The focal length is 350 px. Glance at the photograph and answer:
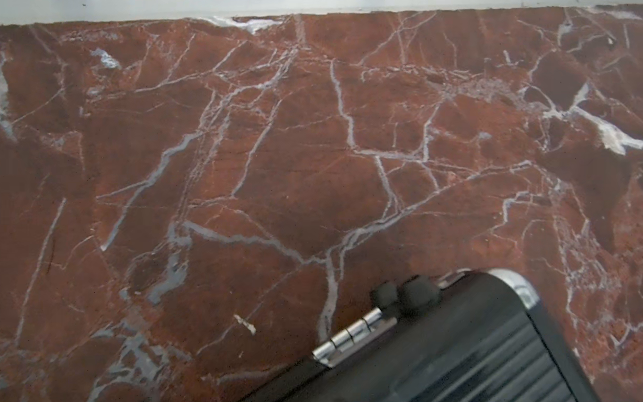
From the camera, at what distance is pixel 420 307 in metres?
0.131

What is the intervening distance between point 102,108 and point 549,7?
31.7cm

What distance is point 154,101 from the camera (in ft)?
0.560

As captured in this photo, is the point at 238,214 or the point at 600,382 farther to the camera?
the point at 600,382

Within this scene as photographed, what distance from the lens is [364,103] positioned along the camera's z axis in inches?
8.47

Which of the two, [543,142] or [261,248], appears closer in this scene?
[261,248]

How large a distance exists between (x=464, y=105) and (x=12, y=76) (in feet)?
0.825

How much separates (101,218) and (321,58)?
146 millimetres

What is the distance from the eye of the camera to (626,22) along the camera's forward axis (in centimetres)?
32.4

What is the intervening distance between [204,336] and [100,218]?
6.9 cm

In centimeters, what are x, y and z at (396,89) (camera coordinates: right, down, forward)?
(4.3, -6.3, 22.7)

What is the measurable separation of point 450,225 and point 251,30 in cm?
15.4

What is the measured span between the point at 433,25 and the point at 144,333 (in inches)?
9.66

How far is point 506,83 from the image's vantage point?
0.853 ft

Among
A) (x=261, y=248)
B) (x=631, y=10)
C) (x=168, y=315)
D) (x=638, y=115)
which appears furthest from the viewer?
(x=631, y=10)

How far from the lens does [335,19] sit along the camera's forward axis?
0.740 feet

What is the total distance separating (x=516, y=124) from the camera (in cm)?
25.2

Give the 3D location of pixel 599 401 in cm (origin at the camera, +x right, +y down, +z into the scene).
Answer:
(9.2, 6.4, 13.2)

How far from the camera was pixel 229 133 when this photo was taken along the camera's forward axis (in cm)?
18.0

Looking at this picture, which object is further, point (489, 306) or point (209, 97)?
point (209, 97)

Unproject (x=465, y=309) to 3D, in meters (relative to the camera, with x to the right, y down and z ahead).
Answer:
(0.048, 0.035, 0.128)

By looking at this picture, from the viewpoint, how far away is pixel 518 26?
0.280 metres

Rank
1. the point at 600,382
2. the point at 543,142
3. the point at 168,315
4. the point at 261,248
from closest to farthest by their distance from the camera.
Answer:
1. the point at 168,315
2. the point at 261,248
3. the point at 600,382
4. the point at 543,142
